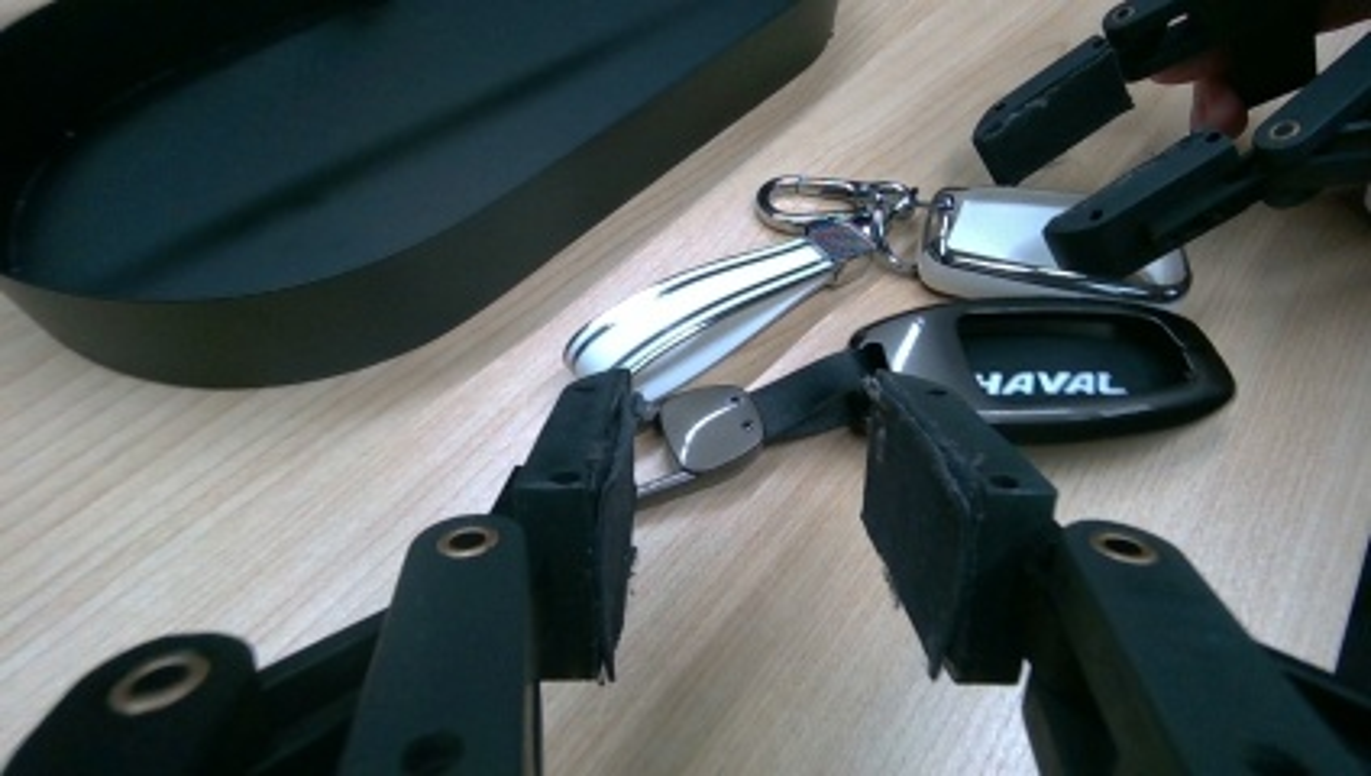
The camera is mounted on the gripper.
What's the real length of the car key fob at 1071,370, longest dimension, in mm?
78 mm.
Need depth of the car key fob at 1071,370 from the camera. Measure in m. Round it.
0.16 m.
